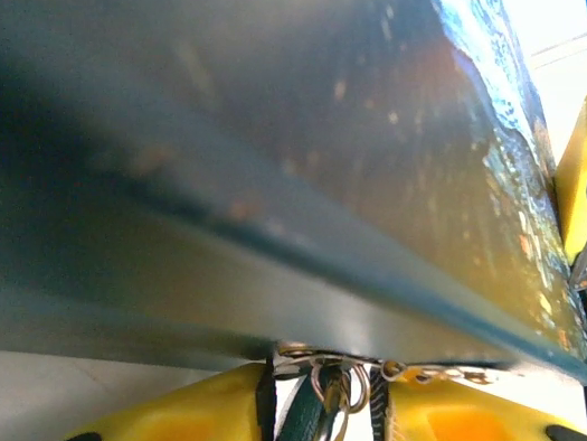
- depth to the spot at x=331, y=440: 8.0cm
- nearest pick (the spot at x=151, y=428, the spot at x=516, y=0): The spot at x=151, y=428
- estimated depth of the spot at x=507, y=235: 6.4cm
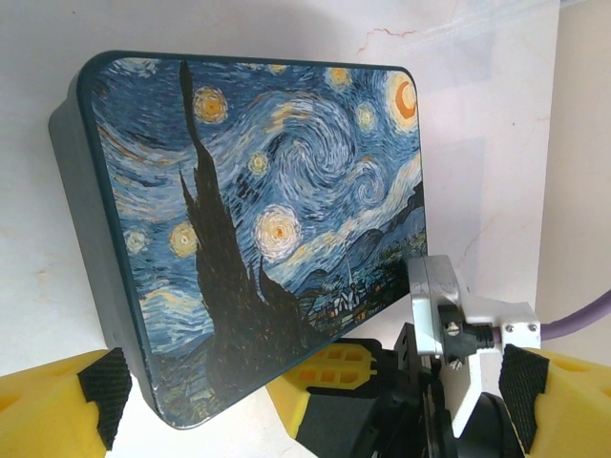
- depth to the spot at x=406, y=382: 20.0cm
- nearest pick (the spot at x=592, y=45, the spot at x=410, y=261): The spot at x=410, y=261
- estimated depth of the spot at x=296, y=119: 15.5cm
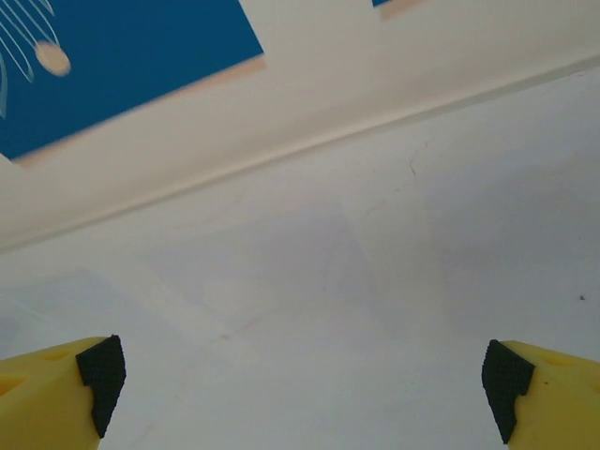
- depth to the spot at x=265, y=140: 49.8cm
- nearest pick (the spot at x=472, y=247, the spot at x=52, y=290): The spot at x=472, y=247
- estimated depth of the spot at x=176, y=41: 40.5cm
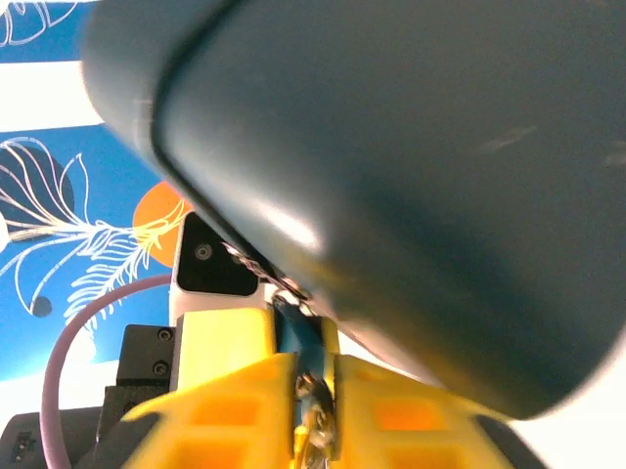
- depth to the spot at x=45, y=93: 63.6cm
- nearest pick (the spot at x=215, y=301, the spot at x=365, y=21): The spot at x=365, y=21
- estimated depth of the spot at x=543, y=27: 4.3cm
